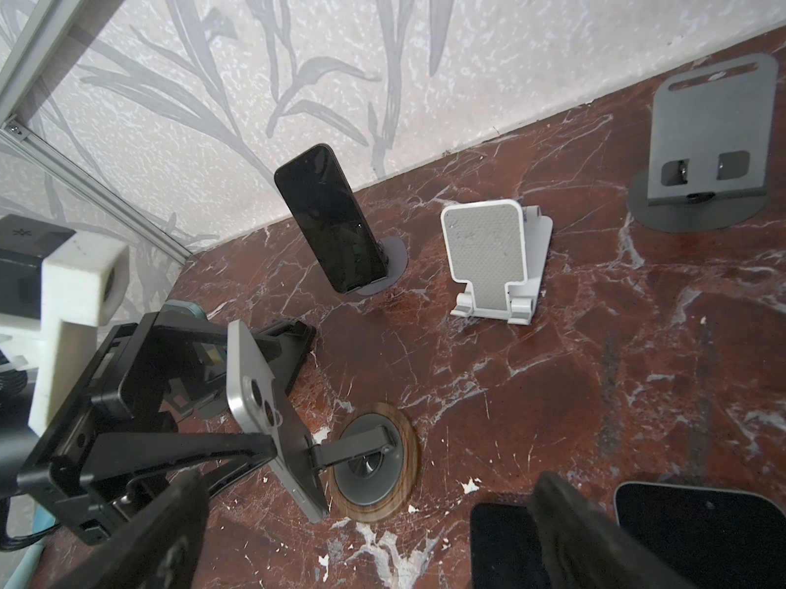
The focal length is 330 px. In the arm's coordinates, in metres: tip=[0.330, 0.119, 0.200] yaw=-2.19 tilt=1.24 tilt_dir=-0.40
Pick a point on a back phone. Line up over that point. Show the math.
Back phone: at (310, 180)
Going straight down, the gripper lands at: (512, 548)
Offset right in the image ≈ -0.087 m
Offset up in the image ≈ 0.282 m
Image right, in the arm's axes = (cos(yaw), sin(yaw)) = (cos(-2.19), sin(-2.19)) = (-0.580, -0.814)
Image up, in the arm's axes = (-sin(yaw), cos(yaw)) = (0.814, -0.580)
Move = offset right · image right + offset up · image up = -0.087 · (-0.580, -0.814) + 0.282 · (0.814, -0.580) = (0.280, -0.093) m
Goal = tip + move = (0.330, 0.119) + (0.280, -0.093) = (0.610, 0.026) m
Distance to move = √(0.280² + (-0.093)²) = 0.295 m
Lined up to begin with (within 0.02 m)? 0.295 ≥ 0.02, so no
